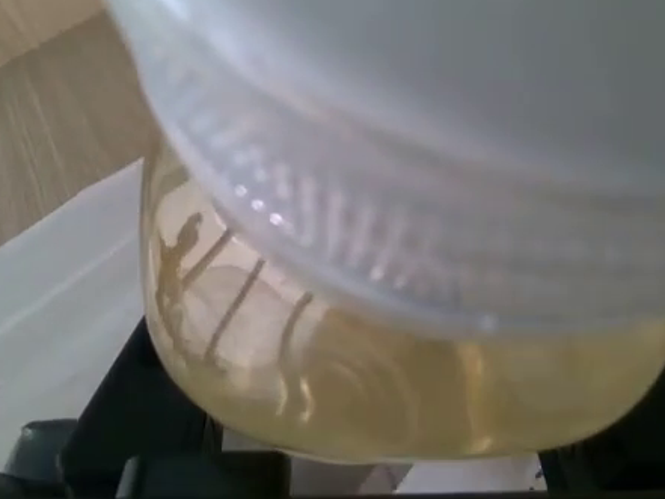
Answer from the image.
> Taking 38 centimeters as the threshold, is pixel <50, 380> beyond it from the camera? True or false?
false
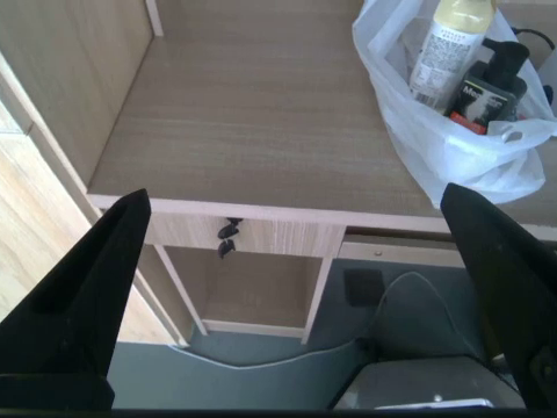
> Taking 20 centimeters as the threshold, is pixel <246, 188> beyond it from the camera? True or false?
true
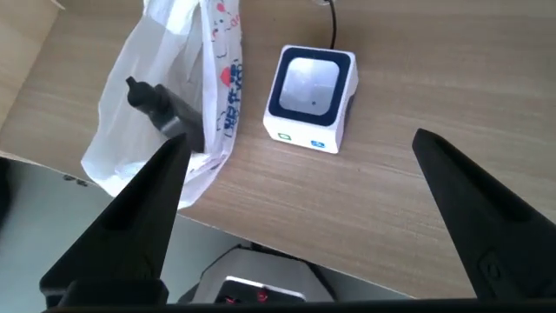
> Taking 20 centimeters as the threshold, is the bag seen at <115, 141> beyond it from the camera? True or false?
true
